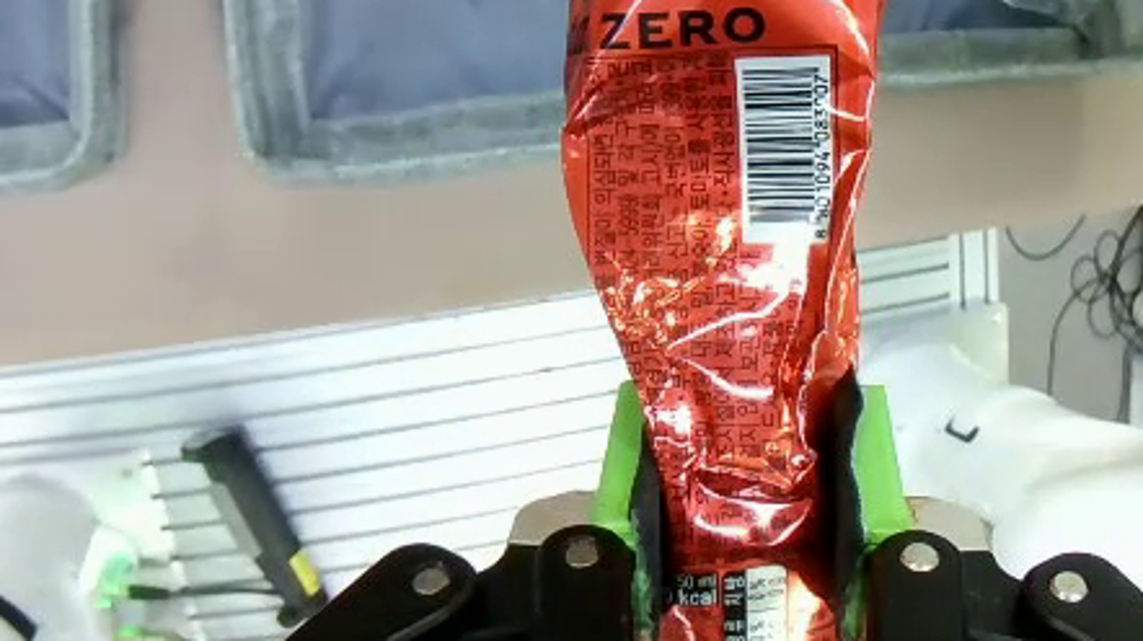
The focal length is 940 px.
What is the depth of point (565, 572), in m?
0.103
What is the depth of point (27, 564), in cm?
52.6
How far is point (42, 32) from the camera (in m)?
0.484
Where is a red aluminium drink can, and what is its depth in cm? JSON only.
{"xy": [727, 19], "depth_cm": 12.6}
